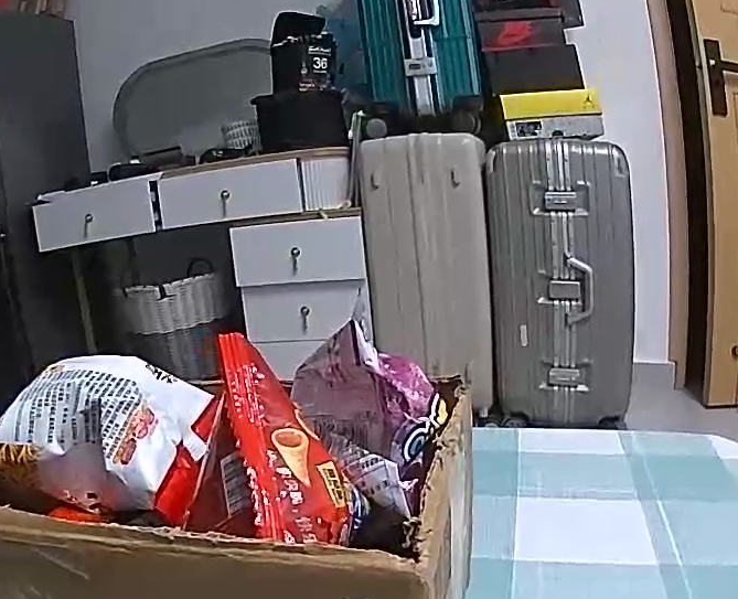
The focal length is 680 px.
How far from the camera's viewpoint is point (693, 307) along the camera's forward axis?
6.924 ft

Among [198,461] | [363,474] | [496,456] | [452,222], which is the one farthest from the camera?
[452,222]

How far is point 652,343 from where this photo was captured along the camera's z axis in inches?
86.41

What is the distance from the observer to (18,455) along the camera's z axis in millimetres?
221

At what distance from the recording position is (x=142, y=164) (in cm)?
191.6

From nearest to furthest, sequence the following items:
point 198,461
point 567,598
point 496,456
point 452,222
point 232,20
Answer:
1. point 198,461
2. point 567,598
3. point 496,456
4. point 452,222
5. point 232,20

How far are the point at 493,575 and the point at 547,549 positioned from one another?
3.9 cm

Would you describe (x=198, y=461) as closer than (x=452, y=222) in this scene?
Yes

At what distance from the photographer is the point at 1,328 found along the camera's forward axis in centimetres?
204.7

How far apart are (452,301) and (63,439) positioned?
5.004ft

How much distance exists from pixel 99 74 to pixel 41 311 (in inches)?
39.49

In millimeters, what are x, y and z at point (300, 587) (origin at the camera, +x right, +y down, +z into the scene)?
(-14, 61, 136)

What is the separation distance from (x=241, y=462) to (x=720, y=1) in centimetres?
225.5

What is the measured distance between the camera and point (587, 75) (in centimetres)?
209.2

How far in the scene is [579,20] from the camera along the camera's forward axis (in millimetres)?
1866

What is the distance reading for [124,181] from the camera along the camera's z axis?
6.045 feet

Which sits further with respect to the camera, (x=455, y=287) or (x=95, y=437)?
(x=455, y=287)

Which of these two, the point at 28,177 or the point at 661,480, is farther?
the point at 28,177

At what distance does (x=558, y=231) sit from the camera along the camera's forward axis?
1616mm

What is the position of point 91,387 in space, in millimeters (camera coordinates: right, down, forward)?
(-102, 30, 234)

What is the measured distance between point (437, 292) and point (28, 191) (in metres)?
1.425

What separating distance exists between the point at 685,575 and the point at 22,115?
94.52 inches

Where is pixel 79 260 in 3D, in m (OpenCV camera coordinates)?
(-0.908, -0.156, 2.043)
